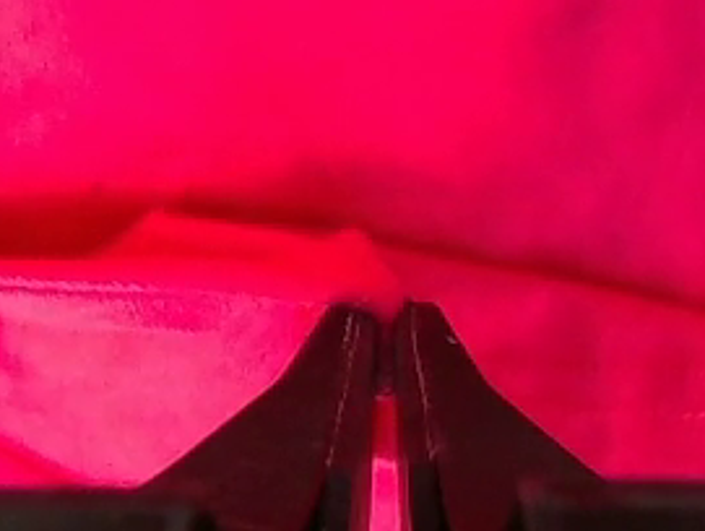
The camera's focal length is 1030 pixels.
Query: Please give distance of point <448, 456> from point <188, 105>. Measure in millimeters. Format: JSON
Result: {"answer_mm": 76}
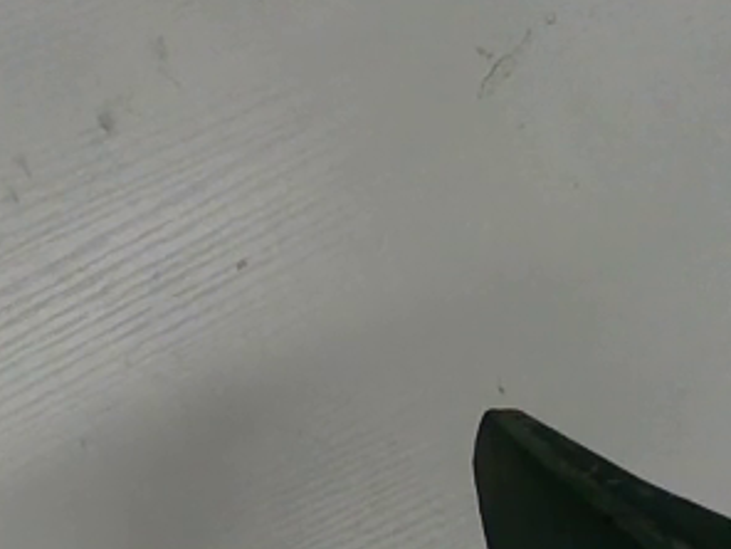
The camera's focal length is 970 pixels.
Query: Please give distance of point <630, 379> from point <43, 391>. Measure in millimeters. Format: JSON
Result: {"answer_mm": 190}
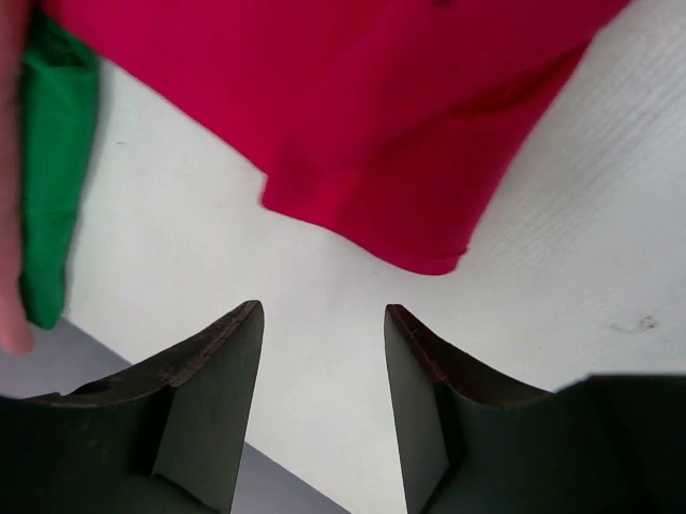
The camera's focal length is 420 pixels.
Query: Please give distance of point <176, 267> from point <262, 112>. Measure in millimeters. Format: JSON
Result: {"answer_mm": 126}
